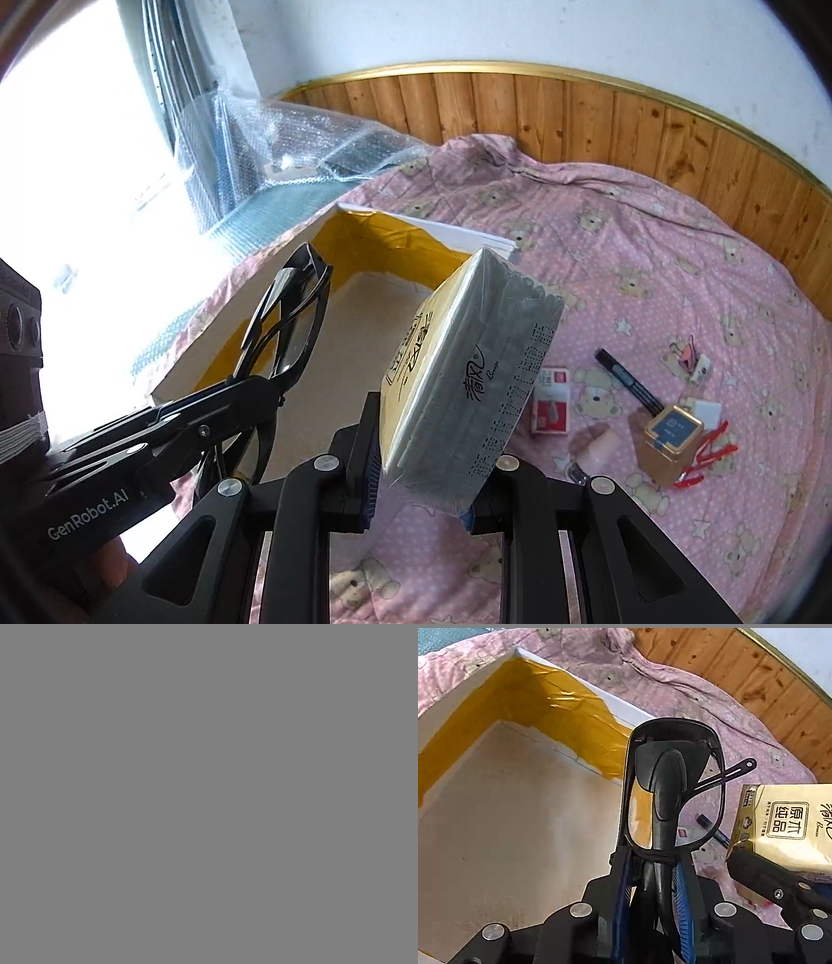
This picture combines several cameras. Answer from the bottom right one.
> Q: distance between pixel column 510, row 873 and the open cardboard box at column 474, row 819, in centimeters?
7
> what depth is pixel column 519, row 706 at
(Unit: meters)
0.34
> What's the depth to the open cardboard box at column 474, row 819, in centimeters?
28
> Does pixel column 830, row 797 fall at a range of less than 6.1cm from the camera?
No.
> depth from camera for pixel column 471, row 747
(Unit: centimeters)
31
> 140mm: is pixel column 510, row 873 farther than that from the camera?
Yes.
